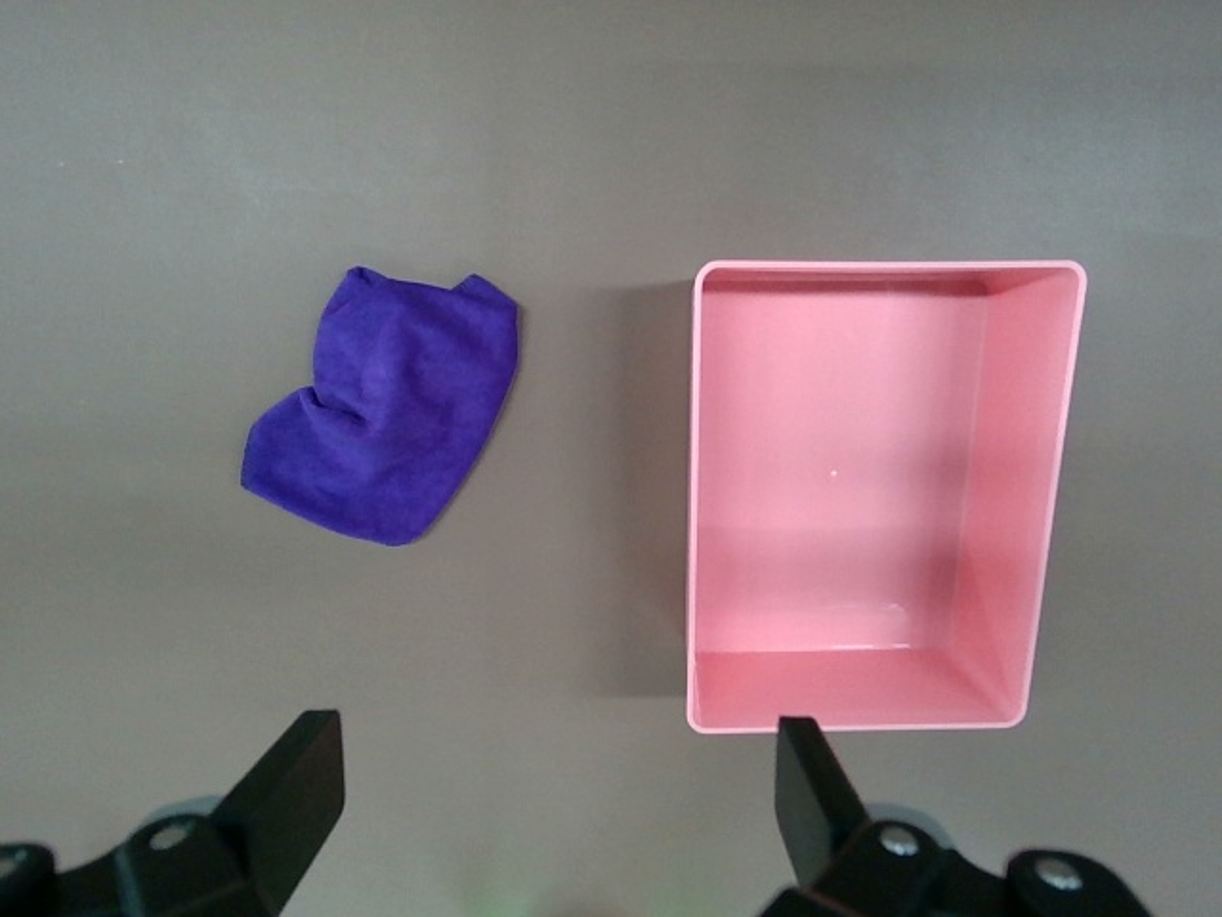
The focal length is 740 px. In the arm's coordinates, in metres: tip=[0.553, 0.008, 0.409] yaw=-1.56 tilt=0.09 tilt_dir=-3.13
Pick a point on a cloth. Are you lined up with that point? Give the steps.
Cloth: pixel (367, 449)
Spot straight below the gripper: (595, 428)
Offset right in the picture ≈ -0.167 m
Offset up in the picture ≈ -0.008 m
Picture right, in the arm's axes = (cos(yaw), sin(yaw)) = (cos(-1.56), sin(-1.56)) = (0.011, -1.000)
Picture up, in the arm's axes = (-sin(yaw), cos(yaw)) = (1.000, 0.011)
Move = offset right × picture right + offset up × picture up = -0.167 × (0.011, -1.000) + (-0.008) × (1.000, 0.011) = (-0.010, 0.167) m
Target = tip + move = (0.553, 0.008) + (-0.010, 0.167) = (0.543, 0.175) m
Distance to move = √((-0.010)² + 0.167²) = 0.167 m
Lined up (within 0.02 m)? 0.167 ≥ 0.02, so no
